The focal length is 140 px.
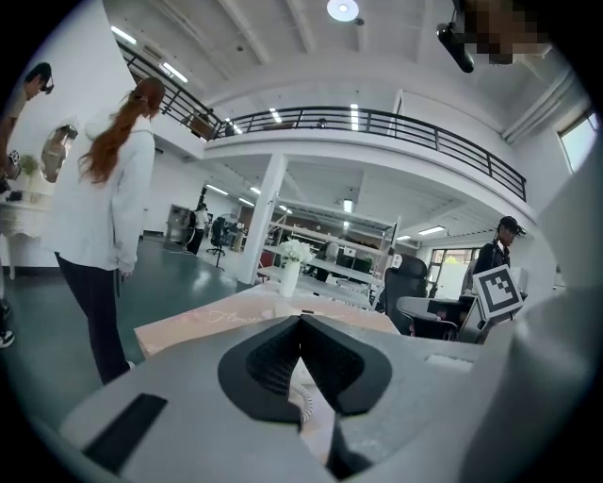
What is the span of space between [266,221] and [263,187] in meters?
0.589

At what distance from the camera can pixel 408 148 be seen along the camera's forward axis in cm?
150.7

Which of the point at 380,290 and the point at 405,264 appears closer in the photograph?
the point at 405,264

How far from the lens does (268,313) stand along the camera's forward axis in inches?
17.95

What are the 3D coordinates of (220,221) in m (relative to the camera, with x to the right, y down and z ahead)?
(-2.760, -0.702, 4.493)

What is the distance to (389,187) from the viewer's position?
8.199 feet

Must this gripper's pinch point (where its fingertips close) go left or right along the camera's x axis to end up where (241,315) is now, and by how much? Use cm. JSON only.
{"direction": "left", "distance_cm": 19.1}

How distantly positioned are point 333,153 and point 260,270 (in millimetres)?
2257

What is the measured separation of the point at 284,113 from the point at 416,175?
3.047 metres

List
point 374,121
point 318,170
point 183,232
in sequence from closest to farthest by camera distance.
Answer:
point 374,121
point 318,170
point 183,232

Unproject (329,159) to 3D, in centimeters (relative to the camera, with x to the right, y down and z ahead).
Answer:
(46.8, -131.1, 207.0)

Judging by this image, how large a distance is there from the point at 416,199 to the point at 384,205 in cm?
88.4

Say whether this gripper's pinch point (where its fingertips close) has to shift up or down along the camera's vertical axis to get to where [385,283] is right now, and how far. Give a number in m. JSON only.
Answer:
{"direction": "down", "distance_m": 0.255}

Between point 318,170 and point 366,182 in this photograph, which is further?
point 318,170

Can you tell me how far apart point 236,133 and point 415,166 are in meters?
4.182

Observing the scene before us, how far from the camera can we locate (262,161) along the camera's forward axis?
283.0 cm

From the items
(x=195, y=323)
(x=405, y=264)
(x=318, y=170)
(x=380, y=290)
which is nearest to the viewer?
(x=195, y=323)

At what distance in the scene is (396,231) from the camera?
1.690 m

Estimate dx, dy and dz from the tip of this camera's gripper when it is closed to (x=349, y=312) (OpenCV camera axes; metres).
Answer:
(0.228, 0.290, 0.513)

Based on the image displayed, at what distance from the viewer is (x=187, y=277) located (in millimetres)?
1871

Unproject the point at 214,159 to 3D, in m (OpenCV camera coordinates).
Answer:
(-2.241, -2.138, 3.082)

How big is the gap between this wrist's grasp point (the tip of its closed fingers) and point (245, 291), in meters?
0.556

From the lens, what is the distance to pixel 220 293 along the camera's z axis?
178.4 centimetres

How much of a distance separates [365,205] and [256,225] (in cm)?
304.6

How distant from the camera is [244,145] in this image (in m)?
2.568

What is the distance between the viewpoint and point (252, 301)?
1.693ft

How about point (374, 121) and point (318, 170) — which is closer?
point (374, 121)
